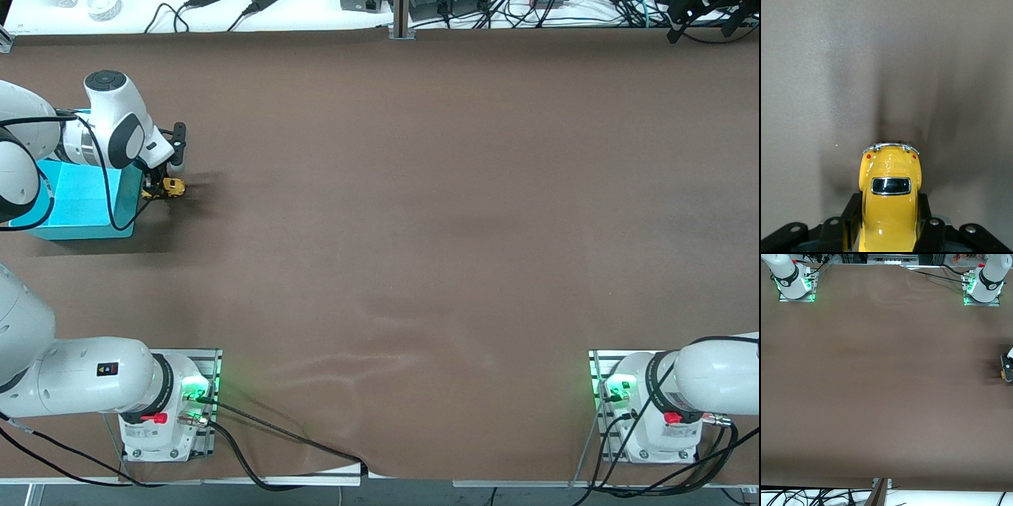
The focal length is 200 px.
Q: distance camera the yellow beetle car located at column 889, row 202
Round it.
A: 5 inches
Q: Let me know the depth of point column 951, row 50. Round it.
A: 6 inches
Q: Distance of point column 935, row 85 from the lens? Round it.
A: 6 inches
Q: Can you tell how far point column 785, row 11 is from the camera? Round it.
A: 5 inches
